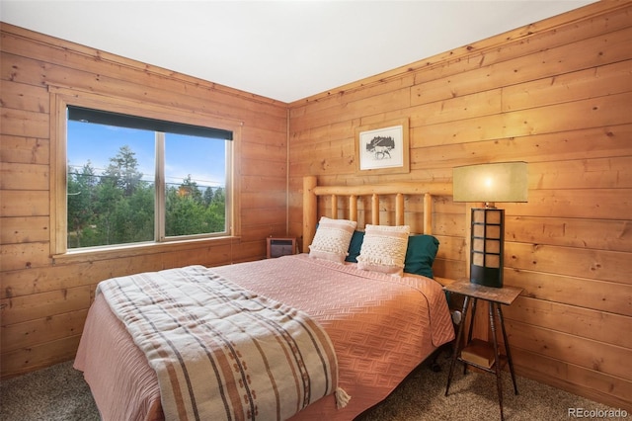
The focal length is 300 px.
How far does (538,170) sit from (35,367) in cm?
390

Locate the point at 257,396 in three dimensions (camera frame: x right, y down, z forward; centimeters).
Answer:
(-21, 67, 109)

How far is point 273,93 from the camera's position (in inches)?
138

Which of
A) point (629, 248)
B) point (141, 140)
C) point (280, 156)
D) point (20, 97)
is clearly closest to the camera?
point (629, 248)

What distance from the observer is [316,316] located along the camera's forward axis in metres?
1.54

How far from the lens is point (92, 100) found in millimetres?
2492

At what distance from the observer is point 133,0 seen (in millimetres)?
1894

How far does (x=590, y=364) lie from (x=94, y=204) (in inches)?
152

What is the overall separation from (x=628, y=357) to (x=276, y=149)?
351 centimetres

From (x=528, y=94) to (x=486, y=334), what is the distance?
176 cm

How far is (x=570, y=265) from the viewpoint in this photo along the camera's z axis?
2.00 metres

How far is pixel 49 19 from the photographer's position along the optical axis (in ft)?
6.81

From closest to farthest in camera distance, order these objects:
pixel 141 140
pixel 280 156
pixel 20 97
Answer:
1. pixel 20 97
2. pixel 141 140
3. pixel 280 156

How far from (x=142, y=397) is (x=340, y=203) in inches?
102

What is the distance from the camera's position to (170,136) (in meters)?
3.07

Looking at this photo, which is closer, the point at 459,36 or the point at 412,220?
the point at 459,36

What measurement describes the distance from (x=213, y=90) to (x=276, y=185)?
1.28 metres

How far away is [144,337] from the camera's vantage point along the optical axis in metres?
1.26

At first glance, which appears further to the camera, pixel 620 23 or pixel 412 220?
pixel 412 220

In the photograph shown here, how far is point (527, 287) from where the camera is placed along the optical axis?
2160 millimetres

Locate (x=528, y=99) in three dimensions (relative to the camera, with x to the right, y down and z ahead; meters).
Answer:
(1.49, -0.78, 2.14)

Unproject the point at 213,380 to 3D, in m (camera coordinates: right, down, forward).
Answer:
(-0.35, 0.59, 1.06)

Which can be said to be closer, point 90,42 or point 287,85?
point 90,42
